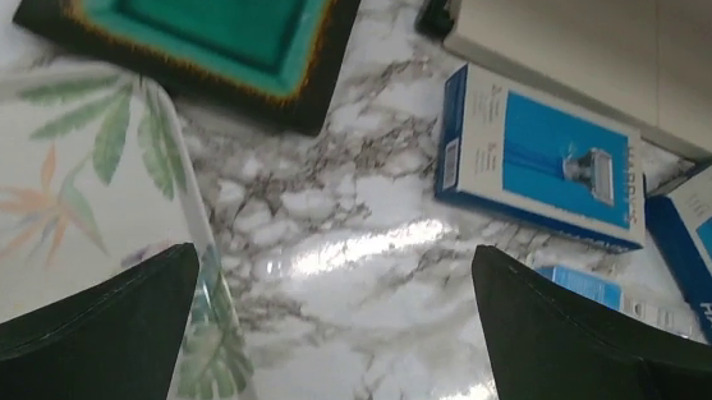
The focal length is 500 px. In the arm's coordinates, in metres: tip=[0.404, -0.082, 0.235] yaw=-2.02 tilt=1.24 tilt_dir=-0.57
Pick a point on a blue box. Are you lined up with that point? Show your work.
Blue box: pixel (528, 156)
Spot straight below the gripper: (247, 320)
Error right in the picture: about 0.213 m
Error up in the picture: about 0.132 m
Picture right, in the arm's axes = (cos(yaw), sin(yaw)) = (cos(-2.02), sin(-2.02)) = (-0.434, -0.901)
Picture up, in the arm's axes = (-sin(yaw), cos(yaw)) = (0.901, -0.434)
Move = error right * picture right + error up * picture up = 0.213 * (-0.434, -0.901) + 0.132 * (0.901, -0.434) = (0.026, -0.249) m
New position = tip + move = (0.404, -0.082) + (0.026, -0.249) = (0.430, -0.331) m
Length of the move = sqrt(0.026^2 + (-0.249)^2) = 0.250 m
Lined up (within 0.02 m)? 0.250 >= 0.02, so no
